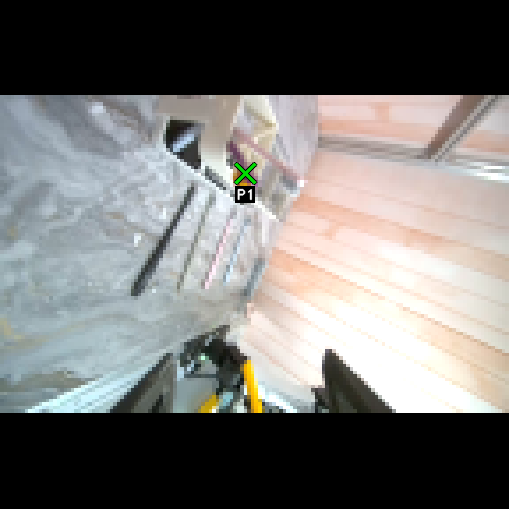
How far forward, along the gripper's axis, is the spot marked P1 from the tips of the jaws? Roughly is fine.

84 mm

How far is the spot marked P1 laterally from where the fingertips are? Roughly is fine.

3 mm left

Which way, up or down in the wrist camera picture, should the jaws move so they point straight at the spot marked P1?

up

